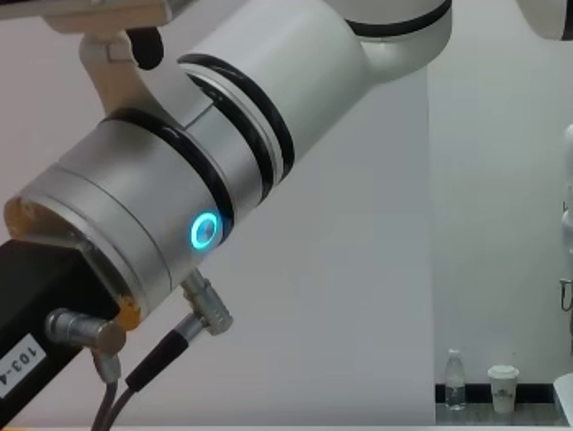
### From where this photo was taken, how far away is point x=274, y=267 in cm? Number only.
78

### Tell me if point x=22, y=105 is farther away than point x=498, y=254.
No

### How far is point x=521, y=117 from where the picture was taken in cm? Number only.
262

